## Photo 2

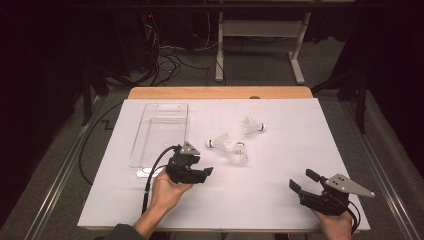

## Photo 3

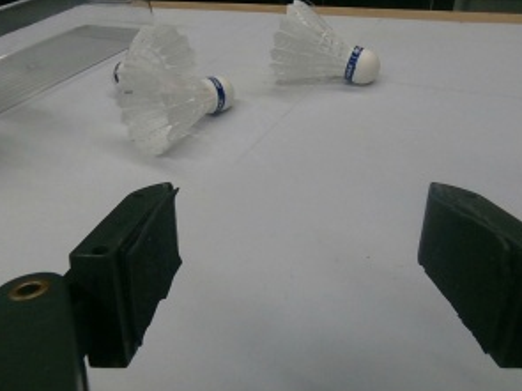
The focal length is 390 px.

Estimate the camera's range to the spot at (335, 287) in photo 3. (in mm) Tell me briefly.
The camera is 162 mm from the spot at (335, 287) in photo 3.
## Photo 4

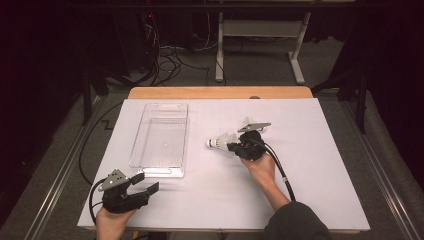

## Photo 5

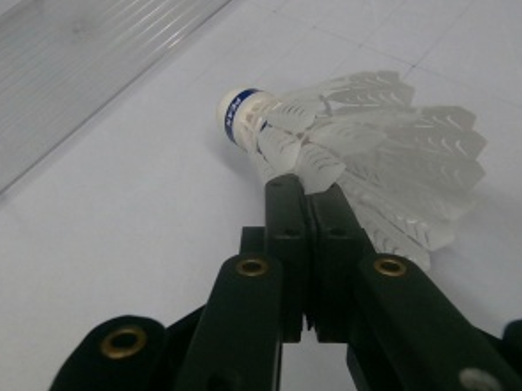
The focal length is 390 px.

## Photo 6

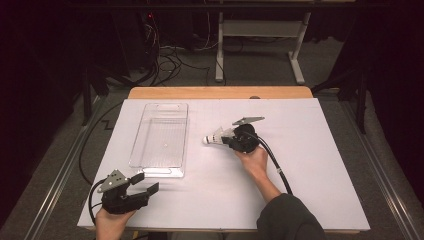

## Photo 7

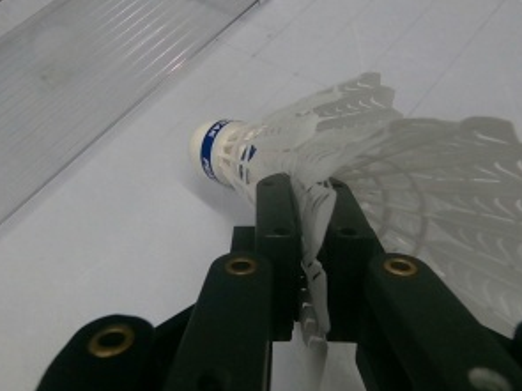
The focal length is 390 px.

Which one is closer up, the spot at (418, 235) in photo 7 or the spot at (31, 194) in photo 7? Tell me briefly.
The spot at (418, 235) in photo 7.
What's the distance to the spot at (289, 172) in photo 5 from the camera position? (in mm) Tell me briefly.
Somewhere near 116 mm.
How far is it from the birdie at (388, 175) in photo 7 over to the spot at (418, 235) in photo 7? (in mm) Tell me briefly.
Somewhere around 24 mm.
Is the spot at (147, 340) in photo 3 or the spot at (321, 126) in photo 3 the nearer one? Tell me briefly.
Pretty sure it's the spot at (147, 340) in photo 3.
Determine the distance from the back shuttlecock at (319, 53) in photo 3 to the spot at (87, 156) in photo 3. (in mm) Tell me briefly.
About 184 mm, straight-line.
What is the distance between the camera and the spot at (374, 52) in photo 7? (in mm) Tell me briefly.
Looks like 190 mm.
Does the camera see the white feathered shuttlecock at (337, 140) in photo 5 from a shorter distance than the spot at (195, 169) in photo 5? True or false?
True.
